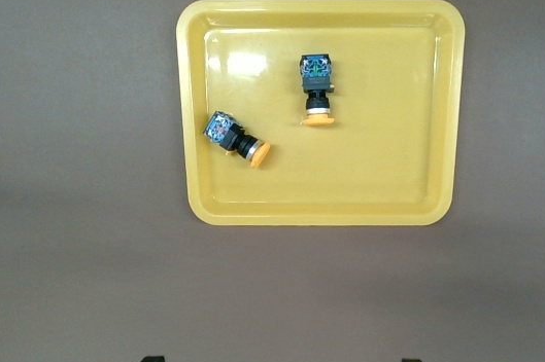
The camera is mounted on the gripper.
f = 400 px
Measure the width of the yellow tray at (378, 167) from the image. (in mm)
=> 332 millimeters.
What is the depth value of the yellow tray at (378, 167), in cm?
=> 52.0 centimeters.
